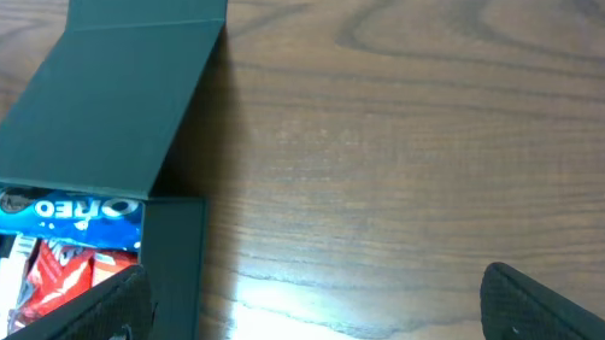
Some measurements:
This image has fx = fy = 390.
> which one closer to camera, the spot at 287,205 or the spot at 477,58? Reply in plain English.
That's the spot at 477,58.
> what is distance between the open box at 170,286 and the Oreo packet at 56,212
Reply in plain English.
About 4.5 inches apart.
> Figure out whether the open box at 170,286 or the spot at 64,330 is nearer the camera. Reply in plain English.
The spot at 64,330, it seems.
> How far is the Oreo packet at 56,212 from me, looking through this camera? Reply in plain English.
The camera is 12.8 inches from the Oreo packet at 56,212.
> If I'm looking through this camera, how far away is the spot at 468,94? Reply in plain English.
Approximately 11.5 inches.
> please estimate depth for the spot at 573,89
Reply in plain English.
It's 10.6 inches away.
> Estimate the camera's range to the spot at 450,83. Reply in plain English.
Approximately 11.6 inches.
